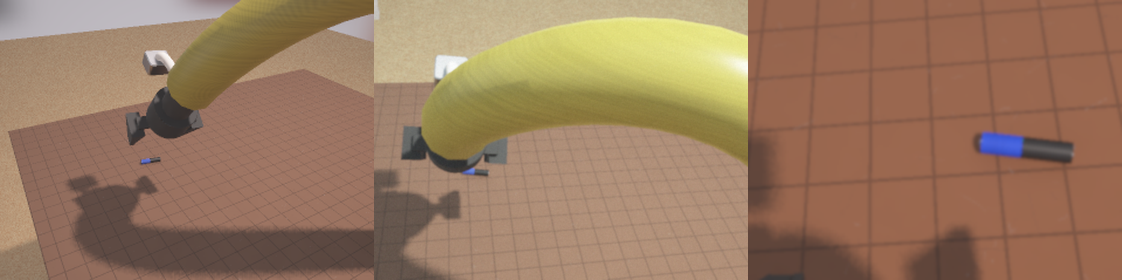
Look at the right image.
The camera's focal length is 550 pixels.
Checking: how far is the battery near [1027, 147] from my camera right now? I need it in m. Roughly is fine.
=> Approx. 0.26 meters
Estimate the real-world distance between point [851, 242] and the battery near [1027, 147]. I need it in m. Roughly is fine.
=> Approx. 0.10 meters
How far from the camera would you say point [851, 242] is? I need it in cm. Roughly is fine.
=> Approx. 26 centimeters
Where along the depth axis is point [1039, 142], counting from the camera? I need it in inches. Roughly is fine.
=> Approx. 10 inches
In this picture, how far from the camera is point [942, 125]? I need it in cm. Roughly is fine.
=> Approx. 28 centimeters
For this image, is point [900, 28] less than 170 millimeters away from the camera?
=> No
